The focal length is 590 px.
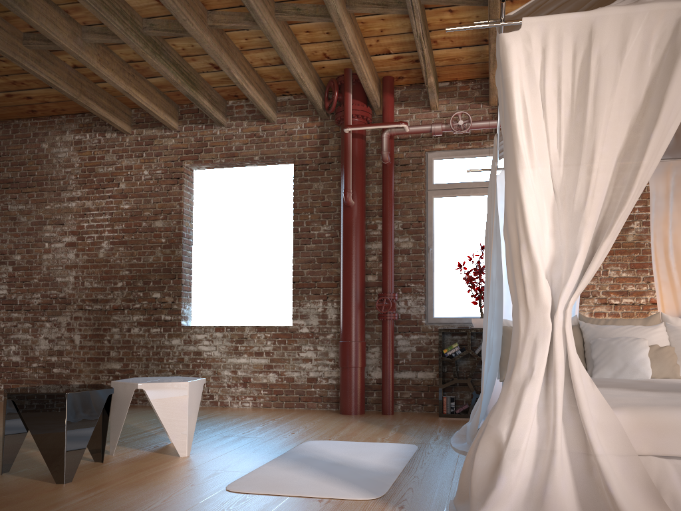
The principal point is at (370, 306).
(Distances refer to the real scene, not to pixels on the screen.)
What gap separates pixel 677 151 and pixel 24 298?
6924mm

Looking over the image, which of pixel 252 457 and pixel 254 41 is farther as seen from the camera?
pixel 254 41

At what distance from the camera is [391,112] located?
5882 millimetres

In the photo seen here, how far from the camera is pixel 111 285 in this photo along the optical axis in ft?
22.0

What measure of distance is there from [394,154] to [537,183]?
12.8 ft

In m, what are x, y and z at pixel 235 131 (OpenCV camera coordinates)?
(-1.49, -1.93, 6.47)

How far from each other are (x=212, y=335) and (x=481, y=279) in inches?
116

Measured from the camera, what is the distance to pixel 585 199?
7.59 feet

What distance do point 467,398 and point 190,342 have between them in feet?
10.0

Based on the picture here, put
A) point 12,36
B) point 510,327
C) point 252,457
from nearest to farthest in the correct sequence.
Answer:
point 252,457, point 510,327, point 12,36

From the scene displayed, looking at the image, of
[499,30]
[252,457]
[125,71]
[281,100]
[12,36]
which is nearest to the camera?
[499,30]

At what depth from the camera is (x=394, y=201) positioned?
607 centimetres

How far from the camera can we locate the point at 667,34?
2.31 m

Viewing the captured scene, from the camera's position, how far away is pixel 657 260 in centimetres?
437

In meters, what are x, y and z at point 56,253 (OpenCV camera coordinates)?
(-3.67, -0.61, 6.86)

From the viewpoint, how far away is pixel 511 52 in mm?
2377

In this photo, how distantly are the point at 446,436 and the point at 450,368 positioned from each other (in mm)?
1374

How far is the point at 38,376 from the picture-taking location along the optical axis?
683 cm

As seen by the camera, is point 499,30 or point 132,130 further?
point 132,130

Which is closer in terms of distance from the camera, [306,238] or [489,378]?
[489,378]

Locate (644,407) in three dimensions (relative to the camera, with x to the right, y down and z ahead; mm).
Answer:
(1141, 420, 2436)

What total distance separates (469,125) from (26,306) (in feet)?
17.9

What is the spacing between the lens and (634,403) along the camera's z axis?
2569mm
